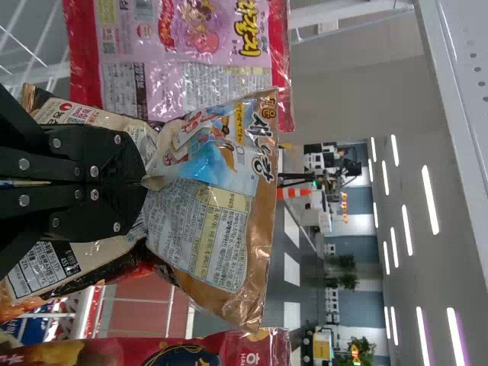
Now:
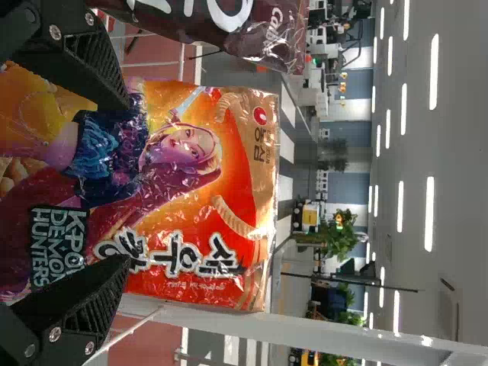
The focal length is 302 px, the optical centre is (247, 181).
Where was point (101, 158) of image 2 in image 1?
out of view
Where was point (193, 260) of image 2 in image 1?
out of view
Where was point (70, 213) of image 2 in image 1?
out of view
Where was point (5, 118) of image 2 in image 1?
out of view
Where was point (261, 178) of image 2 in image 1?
out of view
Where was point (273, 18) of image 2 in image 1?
out of view
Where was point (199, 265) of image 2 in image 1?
out of view
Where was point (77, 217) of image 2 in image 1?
out of view
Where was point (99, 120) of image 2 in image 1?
out of view
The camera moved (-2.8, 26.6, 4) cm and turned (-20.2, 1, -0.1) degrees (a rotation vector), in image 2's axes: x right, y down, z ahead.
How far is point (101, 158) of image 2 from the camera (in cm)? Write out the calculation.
Match in image 1: out of view, so can't triangulate
Depth: about 17.9 cm
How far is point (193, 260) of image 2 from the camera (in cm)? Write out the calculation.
Match in image 1: out of view, so can't triangulate
Depth: about 19.4 cm
